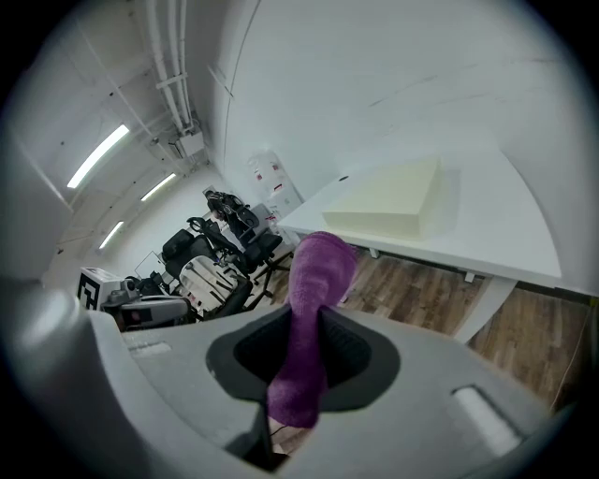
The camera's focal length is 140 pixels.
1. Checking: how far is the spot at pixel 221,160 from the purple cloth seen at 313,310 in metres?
4.42 metres.
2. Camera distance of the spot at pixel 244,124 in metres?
1.43 metres.
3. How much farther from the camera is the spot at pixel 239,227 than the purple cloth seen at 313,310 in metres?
2.13 metres.
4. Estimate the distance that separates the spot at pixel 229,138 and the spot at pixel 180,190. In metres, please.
3.28 metres.
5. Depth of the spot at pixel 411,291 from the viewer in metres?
0.79 metres.
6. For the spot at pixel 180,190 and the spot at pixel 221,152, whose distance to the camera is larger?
The spot at pixel 180,190.
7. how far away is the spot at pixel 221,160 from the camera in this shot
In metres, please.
3.28 metres.
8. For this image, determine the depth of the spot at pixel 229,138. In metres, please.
2.04 metres.
